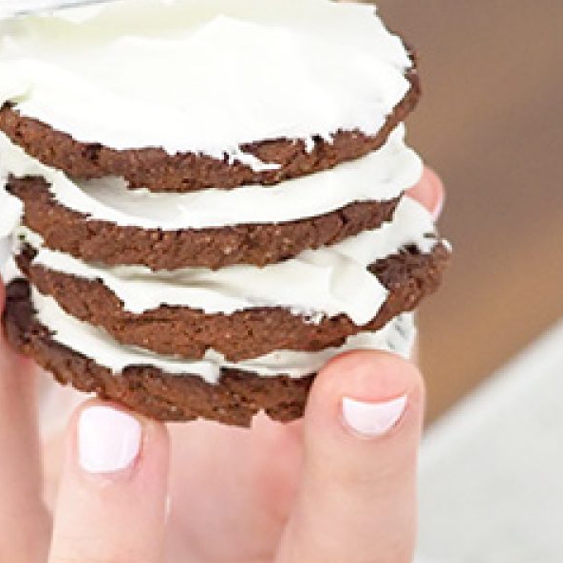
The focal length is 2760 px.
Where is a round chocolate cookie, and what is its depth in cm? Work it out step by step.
Location: (240, 324)
Endpoints: (40, 290), (436, 287)
Size in pixels = sqrt((436 - 40)^2 + (290 - 287)^2) = 396 px
Actual size: about 5.8 cm
Distance from the camera = focal length * actual size / size in pixels = 2760 * 5.8 / 396 = 40.4 cm
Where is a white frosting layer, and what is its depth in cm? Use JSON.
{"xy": [196, 67], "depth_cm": 39.8}
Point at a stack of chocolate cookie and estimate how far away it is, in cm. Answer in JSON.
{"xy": [205, 196], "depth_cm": 39.7}
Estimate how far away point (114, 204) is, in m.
0.40
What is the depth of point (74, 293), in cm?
41.2
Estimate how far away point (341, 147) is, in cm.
39.3
